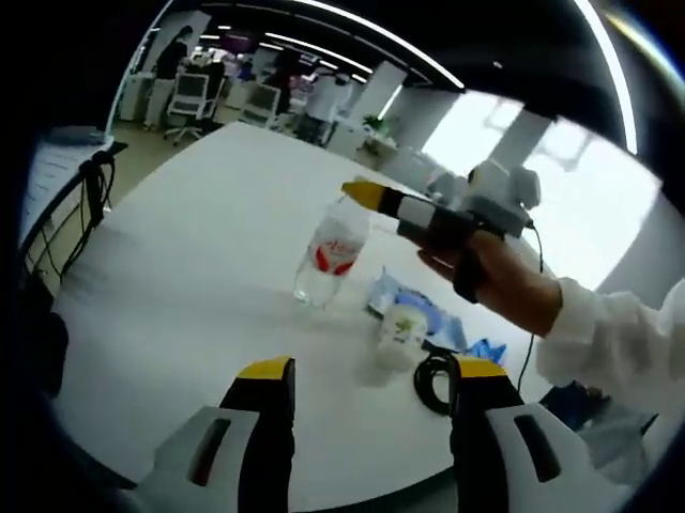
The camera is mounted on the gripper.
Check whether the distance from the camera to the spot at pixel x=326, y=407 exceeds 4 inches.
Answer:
yes
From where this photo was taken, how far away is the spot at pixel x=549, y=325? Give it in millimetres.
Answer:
It's 170 millimetres away.
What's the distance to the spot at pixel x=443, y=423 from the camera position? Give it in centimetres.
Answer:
The camera is 26.1 centimetres from the spot at pixel x=443, y=423.
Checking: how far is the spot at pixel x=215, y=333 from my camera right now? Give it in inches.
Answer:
Looks like 8.2 inches.
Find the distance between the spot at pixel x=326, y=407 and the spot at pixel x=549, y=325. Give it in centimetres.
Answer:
It comes to 25.7 centimetres.
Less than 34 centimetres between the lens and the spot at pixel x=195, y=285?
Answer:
yes
